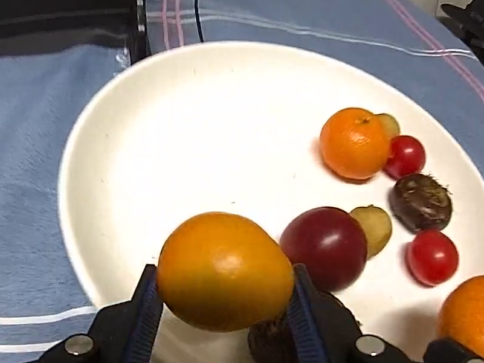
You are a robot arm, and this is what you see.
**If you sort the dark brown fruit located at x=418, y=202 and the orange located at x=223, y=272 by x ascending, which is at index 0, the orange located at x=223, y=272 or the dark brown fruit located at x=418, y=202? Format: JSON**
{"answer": "the orange"}

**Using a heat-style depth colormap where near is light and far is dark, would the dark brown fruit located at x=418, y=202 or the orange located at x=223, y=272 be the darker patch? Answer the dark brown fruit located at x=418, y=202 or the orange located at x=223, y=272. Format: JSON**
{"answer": "the dark brown fruit"}

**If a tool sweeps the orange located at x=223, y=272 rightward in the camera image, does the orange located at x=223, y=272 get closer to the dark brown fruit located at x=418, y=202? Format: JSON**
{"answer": "yes"}

